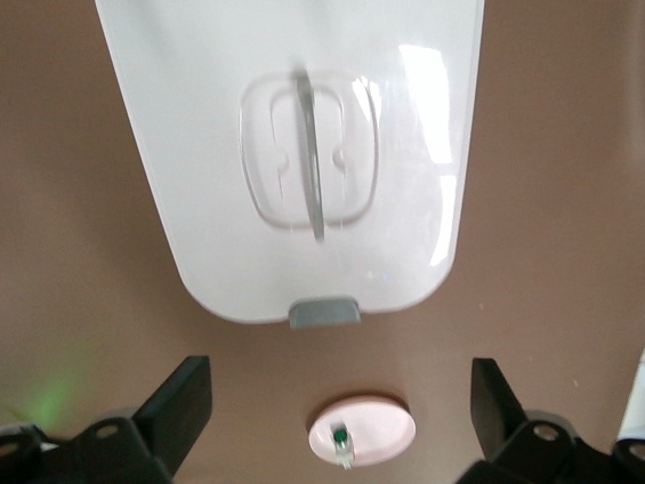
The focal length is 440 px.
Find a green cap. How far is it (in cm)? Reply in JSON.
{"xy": [340, 441], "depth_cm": 76.6}
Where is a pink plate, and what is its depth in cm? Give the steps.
Location: (383, 428)
Edges: (308, 440), (414, 422)
Size in the image = sqrt((414 - 308)^2 + (440 - 422)^2) = 108 px
Actual size: about 18.6 cm
Depth = focal length * actual size / size in the image = 440 * 18.6 / 108 = 75.8 cm
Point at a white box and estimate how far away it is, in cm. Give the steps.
Location: (171, 107)
Edges: (134, 132), (470, 132)
Size in the image = 470 - 134 = 336 px
Actual size: about 23.6 cm
Depth = focal length * actual size / size in the image = 440 * 23.6 / 336 = 30.9 cm
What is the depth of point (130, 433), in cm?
10.4
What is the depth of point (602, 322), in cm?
70.1
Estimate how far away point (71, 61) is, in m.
0.406
